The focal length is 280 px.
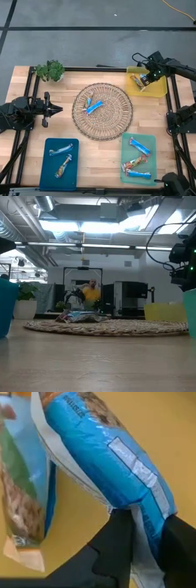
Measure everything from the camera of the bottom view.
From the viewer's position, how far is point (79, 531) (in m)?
0.171

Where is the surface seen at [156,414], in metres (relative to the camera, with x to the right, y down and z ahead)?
(0.036, -0.046, 0.162)

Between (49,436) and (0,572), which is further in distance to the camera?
(0,572)

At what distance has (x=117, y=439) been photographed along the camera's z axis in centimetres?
9.0

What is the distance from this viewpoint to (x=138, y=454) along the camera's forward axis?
0.091m

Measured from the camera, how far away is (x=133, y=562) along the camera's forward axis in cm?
9.7

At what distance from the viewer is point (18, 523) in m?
0.138

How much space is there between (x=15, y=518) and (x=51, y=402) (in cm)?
6.6

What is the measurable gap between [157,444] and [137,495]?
86 mm

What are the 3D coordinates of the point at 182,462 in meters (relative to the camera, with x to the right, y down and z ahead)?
(0.052, -0.017, 0.165)

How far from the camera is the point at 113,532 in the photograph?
83 millimetres

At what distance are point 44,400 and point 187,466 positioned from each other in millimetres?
104

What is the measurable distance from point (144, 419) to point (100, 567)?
0.120 meters

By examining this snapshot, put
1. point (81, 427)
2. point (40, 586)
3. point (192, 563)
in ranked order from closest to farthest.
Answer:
point (40, 586) < point (192, 563) < point (81, 427)

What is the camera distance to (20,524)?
0.138m

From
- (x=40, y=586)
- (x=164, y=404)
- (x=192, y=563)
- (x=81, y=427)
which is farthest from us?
(x=164, y=404)

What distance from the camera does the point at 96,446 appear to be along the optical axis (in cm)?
8.8

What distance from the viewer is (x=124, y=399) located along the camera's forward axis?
0.530 feet

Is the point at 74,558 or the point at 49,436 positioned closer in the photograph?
the point at 74,558

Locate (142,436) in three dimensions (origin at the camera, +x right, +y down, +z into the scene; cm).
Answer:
(2.8, -3.3, 16.4)

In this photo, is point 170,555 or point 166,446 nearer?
point 170,555

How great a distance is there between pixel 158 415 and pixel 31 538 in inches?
3.96
